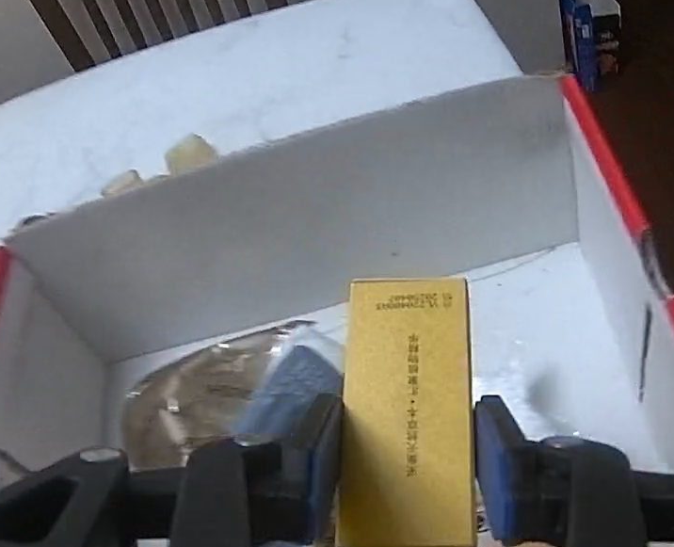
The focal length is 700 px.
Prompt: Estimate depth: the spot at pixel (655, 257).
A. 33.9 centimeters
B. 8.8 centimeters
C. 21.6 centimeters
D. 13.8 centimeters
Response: C

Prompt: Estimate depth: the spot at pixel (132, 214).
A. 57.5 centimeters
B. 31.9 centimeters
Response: B

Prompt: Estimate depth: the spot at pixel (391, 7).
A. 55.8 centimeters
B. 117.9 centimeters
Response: A

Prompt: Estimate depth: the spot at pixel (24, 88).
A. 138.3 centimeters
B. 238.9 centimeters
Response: A

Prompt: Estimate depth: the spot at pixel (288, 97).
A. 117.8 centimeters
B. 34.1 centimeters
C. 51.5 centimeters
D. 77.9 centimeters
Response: C

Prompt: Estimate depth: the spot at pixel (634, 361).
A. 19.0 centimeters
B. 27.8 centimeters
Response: B

